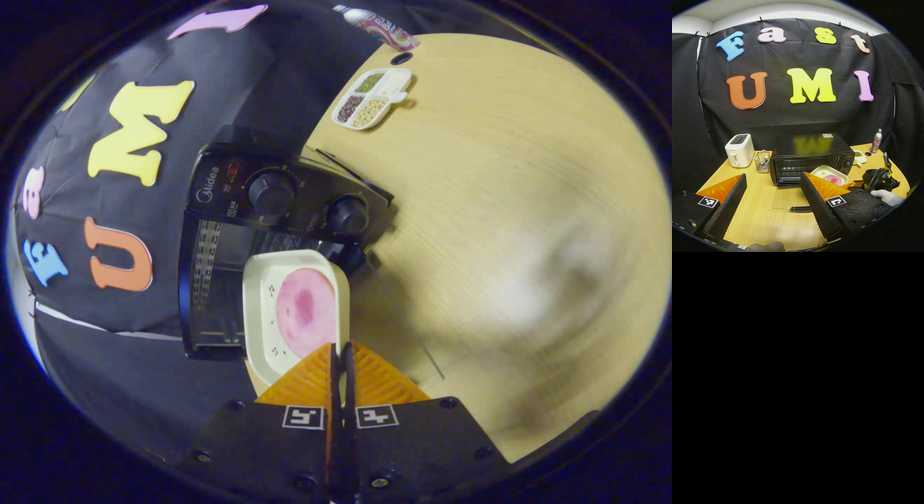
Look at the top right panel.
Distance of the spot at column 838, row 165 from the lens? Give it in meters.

Roughly 0.380 meters from the viewpoint.

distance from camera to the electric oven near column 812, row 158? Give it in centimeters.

Approximately 36.1 centimeters.

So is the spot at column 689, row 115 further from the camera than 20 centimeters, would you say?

yes

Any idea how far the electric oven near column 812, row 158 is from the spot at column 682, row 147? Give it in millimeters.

It's about 783 millimeters.

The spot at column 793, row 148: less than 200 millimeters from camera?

no

